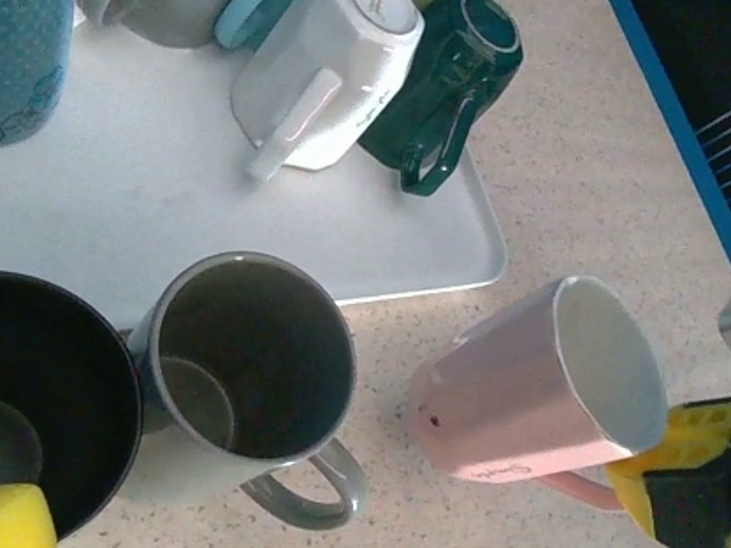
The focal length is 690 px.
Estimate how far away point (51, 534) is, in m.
0.094
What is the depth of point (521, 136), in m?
0.598
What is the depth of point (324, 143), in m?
0.417
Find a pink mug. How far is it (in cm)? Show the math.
Pixel: (521, 392)
Opposite edges: (440, 359), (667, 408)
Size in pixels = sqrt((667 - 440)^2 + (408 - 359)^2) = 232 px
Real size: about 10.7 cm
Distance from the camera = focal length * real size / size in pixels = 690 * 10.7 / 232 = 31.8 cm
